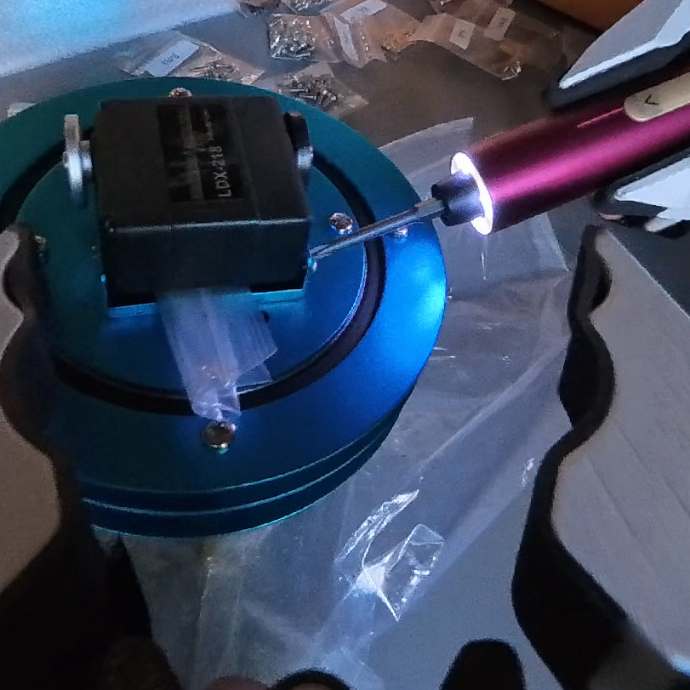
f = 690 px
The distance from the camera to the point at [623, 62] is 14.9cm.
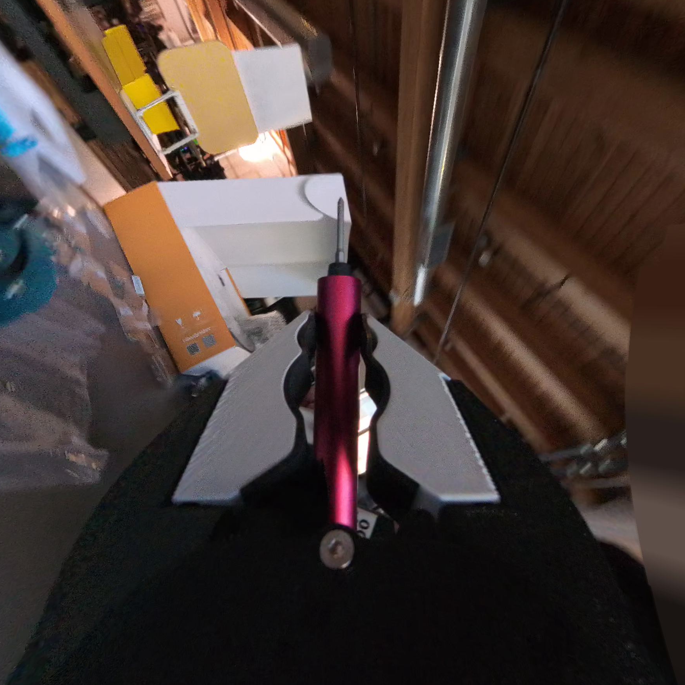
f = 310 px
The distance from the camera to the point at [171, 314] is 44.5cm.
